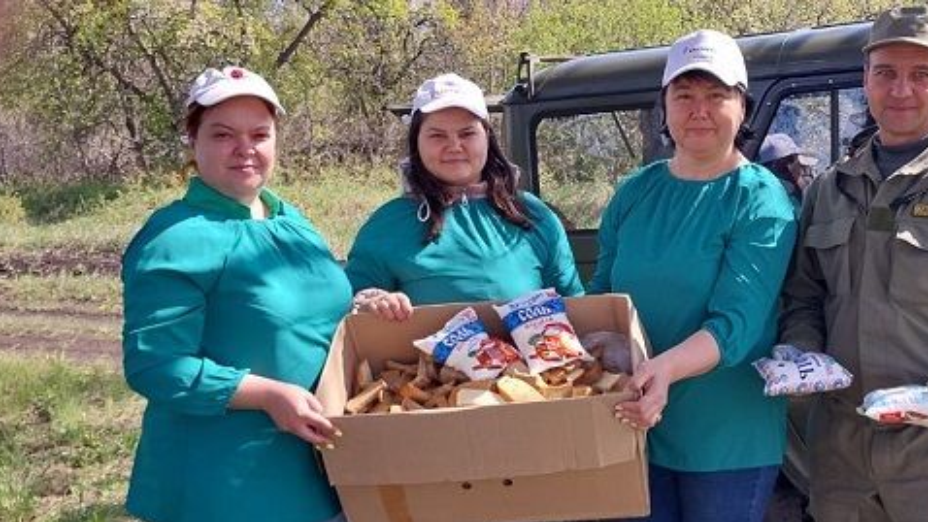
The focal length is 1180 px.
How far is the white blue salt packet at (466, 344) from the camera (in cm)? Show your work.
Edge pixels: (413, 342), (520, 362)
Actual span: about 24.9 cm
Apparent span = sqrt((520 - 413)^2 + (362 - 342)^2) = 109 px
Depth = focal length * actual span / apparent span = 1180 * 24.9 / 109 = 269.6 cm
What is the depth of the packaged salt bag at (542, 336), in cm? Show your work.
Edge pixels: (527, 294), (558, 367)
Actual span: about 18.2 cm
Apparent span = sqrt((558 - 527)^2 + (367 - 294)^2) = 79 px
Depth = focal length * actual span / apparent span = 1180 * 18.2 / 79 = 271.8 cm
